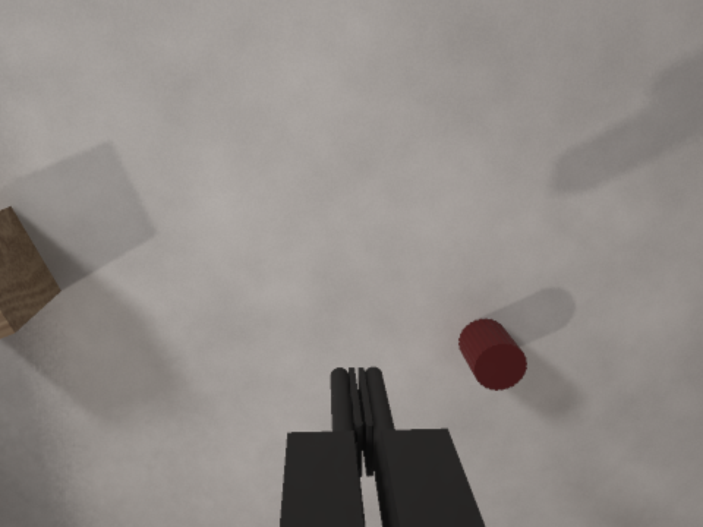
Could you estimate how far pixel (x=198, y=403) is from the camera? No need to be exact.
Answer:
0.26 m from the camera.
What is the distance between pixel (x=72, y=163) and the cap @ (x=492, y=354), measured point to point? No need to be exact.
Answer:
Straight line: 0.19 m.
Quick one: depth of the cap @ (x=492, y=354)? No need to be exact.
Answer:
Around 0.24 m.
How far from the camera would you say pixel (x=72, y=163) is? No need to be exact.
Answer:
It's 0.22 m away.
